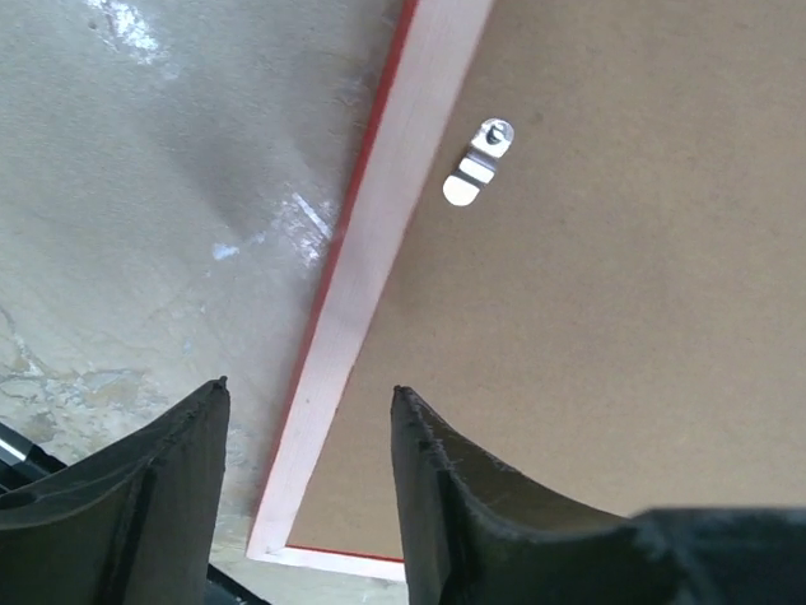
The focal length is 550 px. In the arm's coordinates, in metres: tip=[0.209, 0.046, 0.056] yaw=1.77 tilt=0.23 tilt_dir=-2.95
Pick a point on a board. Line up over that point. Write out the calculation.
Board: at (619, 312)
Where the gripper would land: (314, 310)
Gap right in the picture: about 0.102 m
Gap up in the picture: about -0.001 m
Picture right, in the arm's axes = (cos(yaw), sin(yaw)) = (cos(1.77), sin(1.77)) = (-0.198, 0.980)
Picture up, in the arm's axes = (-sin(yaw), cos(yaw)) = (-0.980, -0.198)
Move = gap right * picture right + gap up * picture up = 0.102 * (-0.198, 0.980) + (-0.001) * (-0.980, -0.198) = (-0.019, 0.100) m
Target = tip + move = (0.209, 0.046) + (-0.019, 0.100) = (0.190, 0.146) m
Distance to move = sqrt((-0.019)^2 + 0.100^2) = 0.102 m
Already lined up (within 0.02 m)? 0.102 >= 0.02, so no
